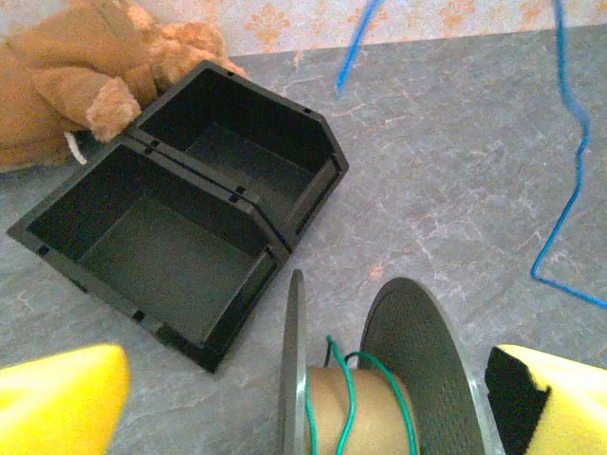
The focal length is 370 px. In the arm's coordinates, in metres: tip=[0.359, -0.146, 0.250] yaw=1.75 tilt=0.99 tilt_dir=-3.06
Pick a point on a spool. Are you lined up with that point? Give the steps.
Spool: at (417, 341)
Going straight down, the gripper lands at: (288, 389)
Offset right in the picture ~ 0.069 m
Offset up in the picture ~ 0.028 m
Picture right, in the arm's axes = (cos(yaw), sin(yaw)) = (cos(1.75), sin(1.75)) = (-0.178, 0.984)
Picture up, in the arm's axes = (-sin(yaw), cos(yaw)) = (-0.984, -0.178)
Move = offset right * picture right + offset up * picture up = 0.069 * (-0.178, 0.984) + 0.028 * (-0.984, -0.178) = (-0.040, 0.063) m
New position = tip + move = (0.359, -0.146) + (-0.040, 0.063) = (0.319, -0.083) m
Distance to move = sqrt((-0.040)**2 + 0.063**2) = 0.075 m
Lined up (within 0.02 m)? 0.075 >= 0.02, so no
